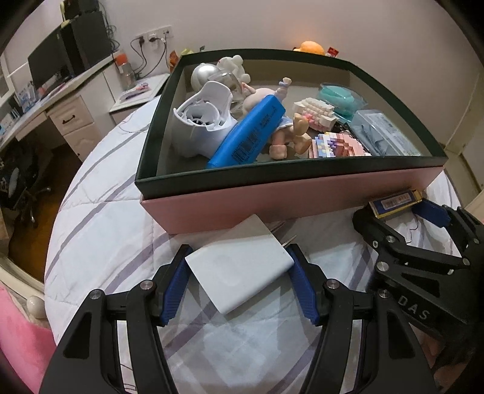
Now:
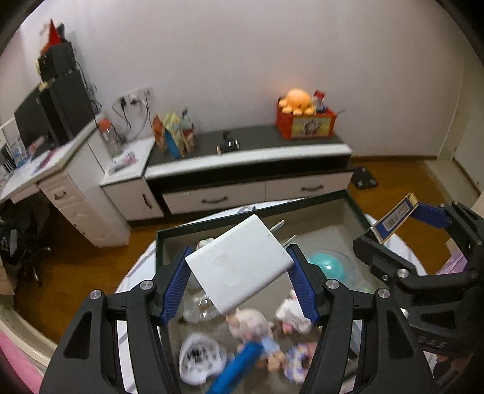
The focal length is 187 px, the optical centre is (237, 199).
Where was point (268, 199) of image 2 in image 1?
hidden
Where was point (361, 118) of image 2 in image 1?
hidden
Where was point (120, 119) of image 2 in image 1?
[136, 56]
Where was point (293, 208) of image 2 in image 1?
[303, 58]
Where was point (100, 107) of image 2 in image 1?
[118, 45]
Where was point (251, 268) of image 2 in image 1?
moved
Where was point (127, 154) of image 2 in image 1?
[140, 85]
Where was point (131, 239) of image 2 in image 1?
hidden
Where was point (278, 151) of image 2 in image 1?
hidden
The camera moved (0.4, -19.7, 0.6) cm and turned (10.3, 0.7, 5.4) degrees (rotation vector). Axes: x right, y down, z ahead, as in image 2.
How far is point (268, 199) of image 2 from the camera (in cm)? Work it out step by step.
Match in image 1: hidden, so can't triangulate
Depth ≈ 112.2 cm
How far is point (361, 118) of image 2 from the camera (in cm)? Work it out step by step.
Match in image 1: hidden, so can't triangulate
Depth ≈ 114.0 cm
